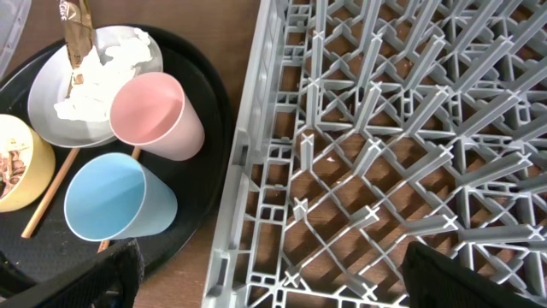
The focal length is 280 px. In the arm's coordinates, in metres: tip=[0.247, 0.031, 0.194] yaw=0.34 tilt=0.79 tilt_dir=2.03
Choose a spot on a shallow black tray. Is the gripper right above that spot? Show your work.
Shallow black tray: at (37, 257)
Spot straight below the gripper: (294, 255)
Offset right in the image ≈ -0.296 m
Offset up in the image ≈ -0.008 m
Image right, in the arm's axes = (cos(yaw), sin(yaw)) = (cos(0.34), sin(0.34)) = (0.943, 0.333)
Image up, in the arm's axes = (-sin(yaw), cos(yaw)) = (-0.333, 0.943)
Move = offset right · image right + offset up · image up = -0.296 · (0.943, 0.333) + (-0.008) · (-0.333, 0.943) = (-0.276, -0.106) m
Goal = tip + move = (0.247, 0.031) + (-0.276, -0.106) = (-0.029, -0.075) m
Distance to move = √((-0.276)² + (-0.106)²) = 0.296 m
Lined up (within 0.02 m)? 0.296 ≥ 0.02, so no
